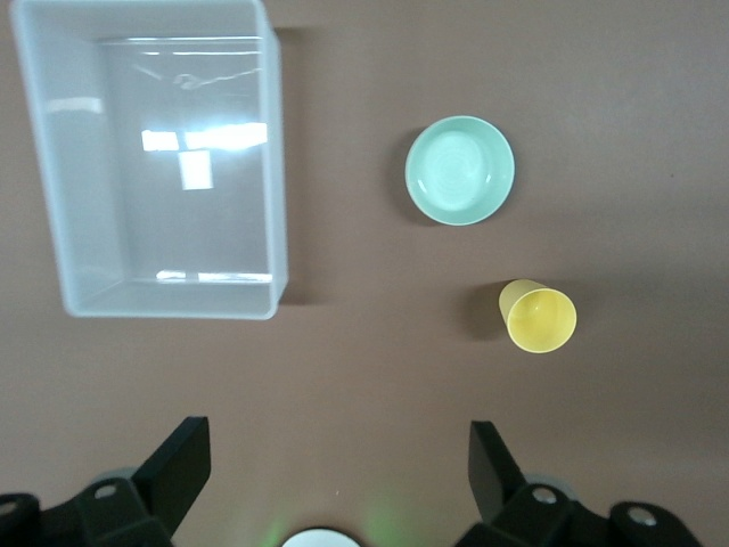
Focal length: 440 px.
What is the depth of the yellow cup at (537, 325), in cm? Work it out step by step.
Actual size: about 8.0 cm
Endpoints: (537, 283), (537, 352)
Size in the image = 352 - 283 = 69 px
Depth = focal length * actual size / size in the image = 440 * 8.0 / 69 = 51.0 cm
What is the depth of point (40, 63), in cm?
45.0
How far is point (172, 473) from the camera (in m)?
0.123
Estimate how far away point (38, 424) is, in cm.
65.0
